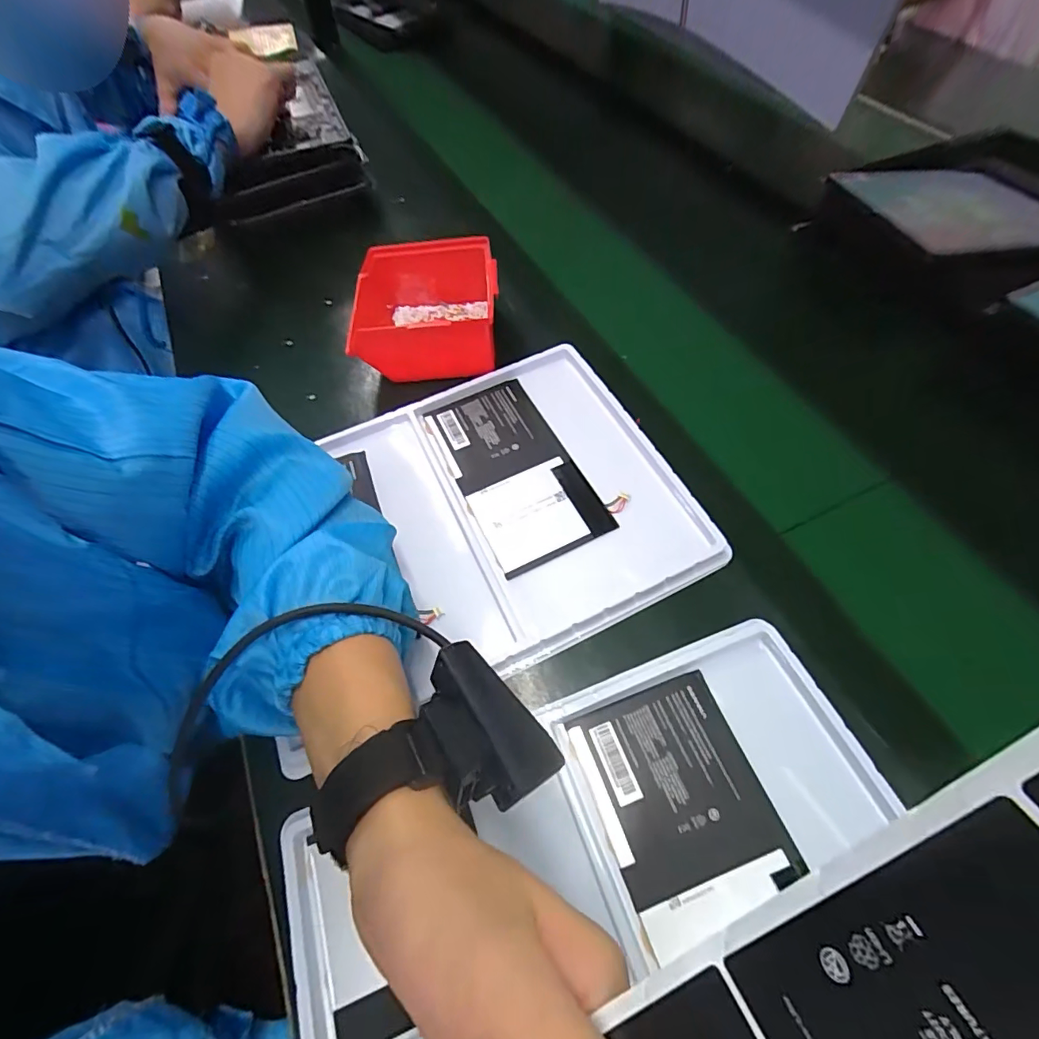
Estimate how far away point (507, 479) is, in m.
0.390
